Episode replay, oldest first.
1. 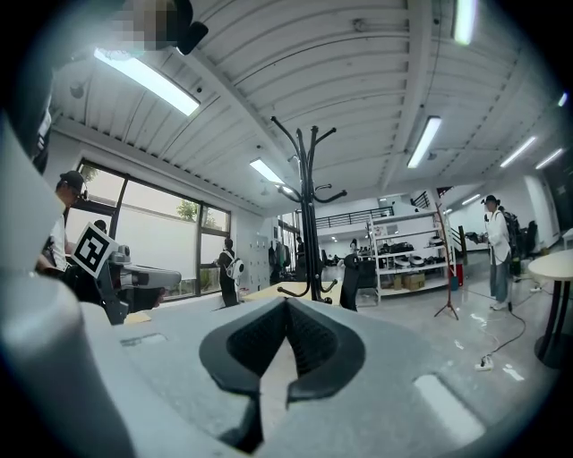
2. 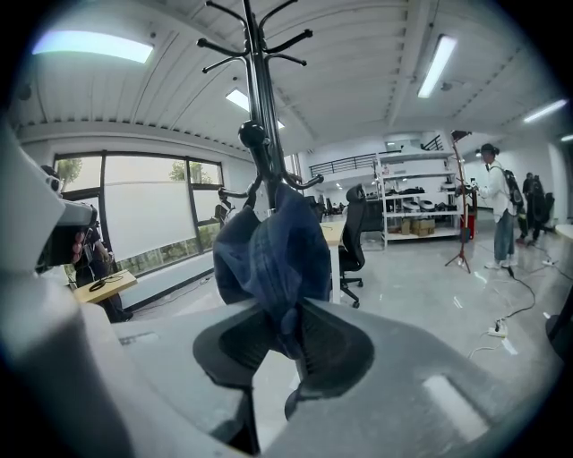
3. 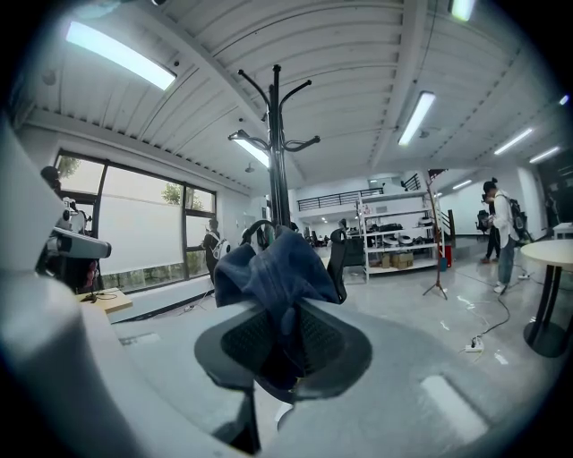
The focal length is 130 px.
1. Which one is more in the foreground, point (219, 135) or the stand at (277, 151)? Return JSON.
{"estimate": "stand at (277, 151)"}
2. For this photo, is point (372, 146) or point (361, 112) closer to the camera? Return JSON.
{"estimate": "point (361, 112)"}
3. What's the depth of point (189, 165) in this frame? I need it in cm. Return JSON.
{"estimate_cm": 227}
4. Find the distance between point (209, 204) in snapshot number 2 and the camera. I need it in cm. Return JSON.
{"estimate_cm": 288}
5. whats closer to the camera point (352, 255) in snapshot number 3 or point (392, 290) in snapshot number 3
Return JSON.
{"estimate": "point (392, 290) in snapshot number 3"}
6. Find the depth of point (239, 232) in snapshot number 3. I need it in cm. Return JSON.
{"estimate_cm": 318}
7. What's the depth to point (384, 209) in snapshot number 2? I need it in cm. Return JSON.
{"estimate_cm": 225}
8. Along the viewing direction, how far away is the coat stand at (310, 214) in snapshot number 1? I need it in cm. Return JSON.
{"estimate_cm": 45}
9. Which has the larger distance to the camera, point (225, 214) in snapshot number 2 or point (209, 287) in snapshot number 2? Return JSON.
{"estimate": "point (225, 214) in snapshot number 2"}
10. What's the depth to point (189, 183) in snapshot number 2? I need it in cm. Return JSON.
{"estimate_cm": 244}
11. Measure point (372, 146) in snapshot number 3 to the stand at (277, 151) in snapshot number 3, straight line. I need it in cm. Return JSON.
{"estimate_cm": 316}
